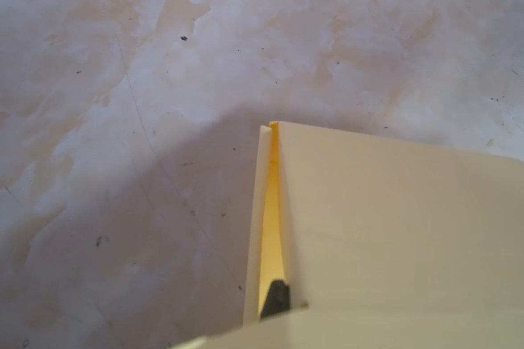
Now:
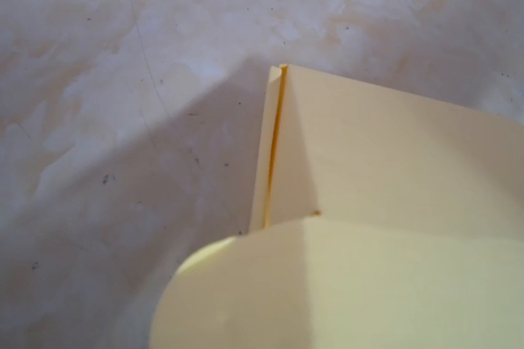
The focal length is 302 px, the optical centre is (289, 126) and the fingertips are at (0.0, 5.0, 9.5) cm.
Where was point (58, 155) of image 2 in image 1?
[48, 219]
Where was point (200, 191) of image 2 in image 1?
[198, 245]
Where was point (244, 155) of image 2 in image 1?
[241, 204]
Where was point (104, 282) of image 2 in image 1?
out of view
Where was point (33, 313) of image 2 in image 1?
out of view
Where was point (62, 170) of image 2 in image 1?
[53, 235]
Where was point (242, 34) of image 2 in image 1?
[234, 77]
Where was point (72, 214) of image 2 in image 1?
[64, 283]
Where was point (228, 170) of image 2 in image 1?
[225, 220]
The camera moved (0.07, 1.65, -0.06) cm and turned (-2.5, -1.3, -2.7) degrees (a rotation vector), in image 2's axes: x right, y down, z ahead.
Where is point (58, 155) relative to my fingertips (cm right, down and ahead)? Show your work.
Same point in image 1: (48, 219)
Lens distortion: small, but non-square pixels can throw off triangulation
Depth ≈ 14.8 cm
Right of the camera = (x − centre x) × depth ÷ focal length = (58 − 289) × 14.8 ÷ 302 = -11.3 cm
Down from the camera = (y − centre y) × depth ÷ focal length = (155 − 126) × 14.8 ÷ 302 = 1.4 cm
From the fingertips = (right, down, depth) − fingertips = (-11.3, 1.4, 14.8) − (0.0, 5.0, 9.5) = (-11.3, -3.6, 5.3) cm
Is that point where the fingertips would close? no
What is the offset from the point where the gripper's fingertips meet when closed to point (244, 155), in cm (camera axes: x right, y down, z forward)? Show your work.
Same point in image 1: (241, 204)
Lens distortion: small, but non-square pixels can throw off triangulation
Depth ≈ 17.2 cm
Right of the camera = (x − centre x) × depth ÷ focal length = (244 − 289) × 17.2 ÷ 302 = -2.6 cm
Down from the camera = (y − centre y) × depth ÷ focal length = (155 − 126) × 17.2 ÷ 302 = 1.7 cm
From the fingertips = (right, down, depth) − fingertips = (-2.6, 1.7, 17.2) − (0.0, 5.0, 9.5) = (-2.6, -3.3, 7.7) cm
Is that point where the fingertips would close? no
